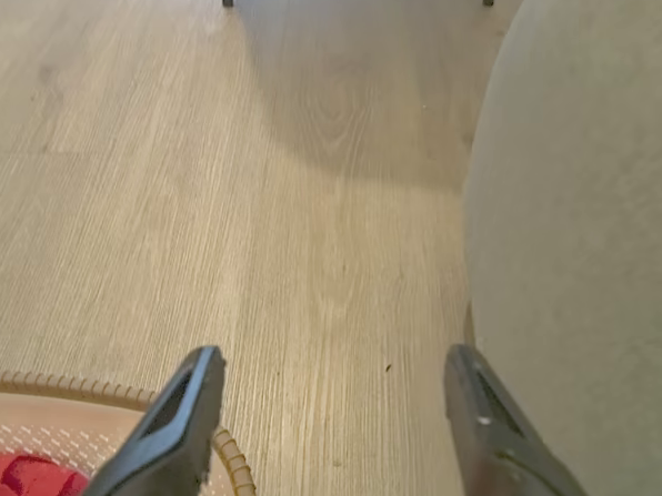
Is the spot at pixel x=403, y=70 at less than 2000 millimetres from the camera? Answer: Yes.
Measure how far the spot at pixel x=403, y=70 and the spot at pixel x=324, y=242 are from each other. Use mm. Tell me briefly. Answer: Roughly 306 millimetres in a straight line.
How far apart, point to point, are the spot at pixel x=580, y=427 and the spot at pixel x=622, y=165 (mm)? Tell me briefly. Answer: Around 97 millimetres.
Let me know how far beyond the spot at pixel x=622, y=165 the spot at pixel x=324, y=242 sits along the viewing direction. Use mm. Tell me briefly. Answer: Estimated 338 millimetres.
